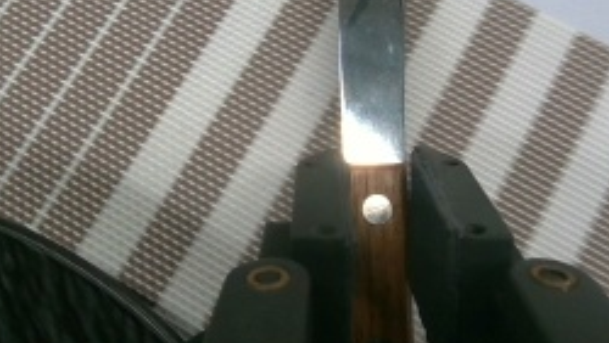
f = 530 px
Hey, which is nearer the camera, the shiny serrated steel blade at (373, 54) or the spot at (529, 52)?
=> The shiny serrated steel blade at (373, 54)
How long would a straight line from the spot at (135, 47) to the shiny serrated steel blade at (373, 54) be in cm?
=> Around 6.5cm
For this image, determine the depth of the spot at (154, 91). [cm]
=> Around 13.0cm
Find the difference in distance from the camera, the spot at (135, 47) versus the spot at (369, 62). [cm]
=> Around 3.5cm
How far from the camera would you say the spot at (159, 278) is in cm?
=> Around 12.2cm
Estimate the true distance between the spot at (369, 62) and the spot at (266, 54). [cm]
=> Around 4.0cm
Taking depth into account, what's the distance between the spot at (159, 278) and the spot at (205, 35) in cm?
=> Around 6.0cm
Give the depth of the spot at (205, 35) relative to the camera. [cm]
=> Around 13.2cm
